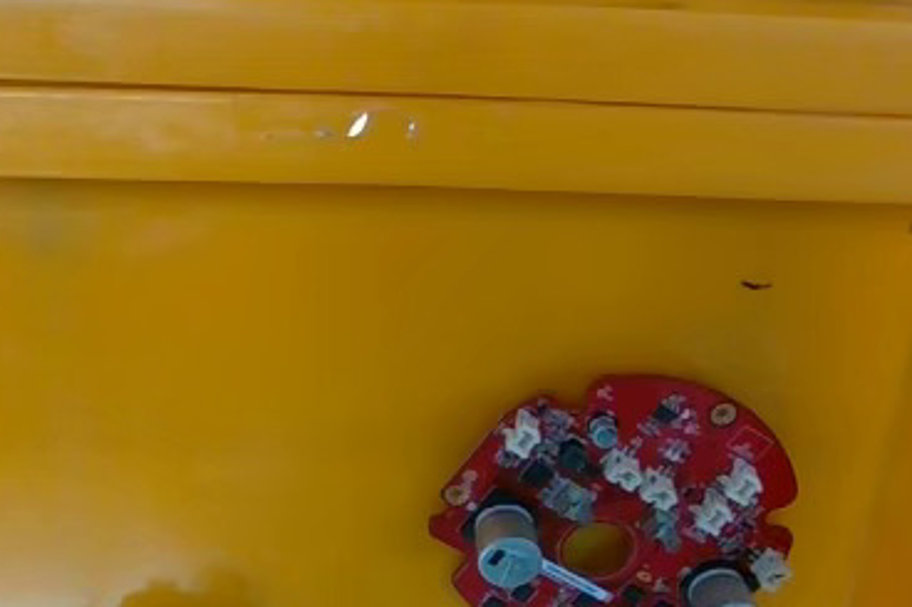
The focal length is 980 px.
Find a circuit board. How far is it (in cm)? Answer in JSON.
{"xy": [667, 484], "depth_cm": 24.6}
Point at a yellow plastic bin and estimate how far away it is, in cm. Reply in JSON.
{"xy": [65, 23], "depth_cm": 15.7}
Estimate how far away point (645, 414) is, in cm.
24.1
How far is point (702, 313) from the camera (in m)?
0.25
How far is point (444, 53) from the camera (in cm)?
16.1
